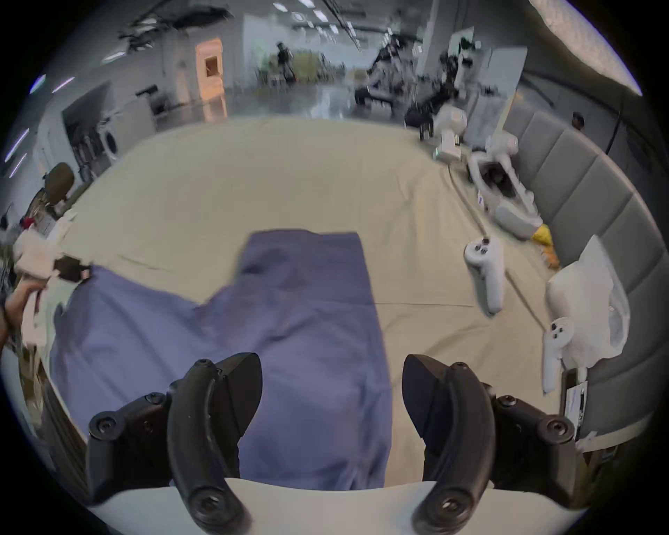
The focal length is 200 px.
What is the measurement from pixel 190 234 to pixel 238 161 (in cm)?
22.4

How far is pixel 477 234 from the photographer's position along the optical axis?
1.042ft

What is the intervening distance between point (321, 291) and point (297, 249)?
0.064 metres

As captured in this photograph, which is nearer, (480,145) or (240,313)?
(240,313)

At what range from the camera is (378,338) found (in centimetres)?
19.5

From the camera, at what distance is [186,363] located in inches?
6.23

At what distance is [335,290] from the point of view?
22.2 centimetres

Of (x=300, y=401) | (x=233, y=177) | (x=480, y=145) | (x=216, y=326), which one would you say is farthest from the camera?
(x=480, y=145)

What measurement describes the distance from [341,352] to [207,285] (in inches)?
6.93

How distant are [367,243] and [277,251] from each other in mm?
121

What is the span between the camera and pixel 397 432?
5.78 inches

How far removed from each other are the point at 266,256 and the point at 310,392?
0.164 m

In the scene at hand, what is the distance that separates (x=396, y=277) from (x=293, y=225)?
0.159m

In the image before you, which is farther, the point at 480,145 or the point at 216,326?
the point at 480,145

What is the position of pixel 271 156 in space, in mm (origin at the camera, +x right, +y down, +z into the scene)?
(-142, -248, 384)

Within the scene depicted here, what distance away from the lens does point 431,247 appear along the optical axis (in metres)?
0.282

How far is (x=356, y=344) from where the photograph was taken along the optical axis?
7.56 inches

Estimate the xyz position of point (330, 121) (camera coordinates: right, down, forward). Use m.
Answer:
(-0.015, -0.518, 0.577)

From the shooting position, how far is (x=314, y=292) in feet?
0.720

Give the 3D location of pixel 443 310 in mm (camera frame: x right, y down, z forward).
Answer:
(140, 55, 226)

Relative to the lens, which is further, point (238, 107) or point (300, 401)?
point (238, 107)

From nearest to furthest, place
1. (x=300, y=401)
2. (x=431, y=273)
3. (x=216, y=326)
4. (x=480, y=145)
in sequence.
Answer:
(x=300, y=401) < (x=216, y=326) < (x=431, y=273) < (x=480, y=145)

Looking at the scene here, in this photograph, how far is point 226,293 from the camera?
8.12 inches
